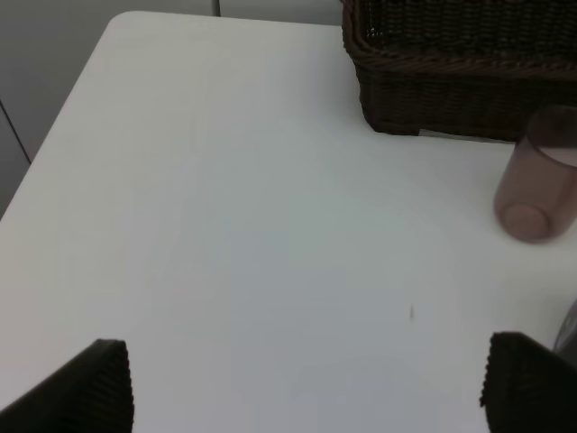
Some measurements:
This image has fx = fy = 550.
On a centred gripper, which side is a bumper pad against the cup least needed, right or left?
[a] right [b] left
b
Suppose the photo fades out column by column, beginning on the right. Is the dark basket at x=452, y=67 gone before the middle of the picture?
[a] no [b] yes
b
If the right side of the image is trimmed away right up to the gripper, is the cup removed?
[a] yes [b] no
a
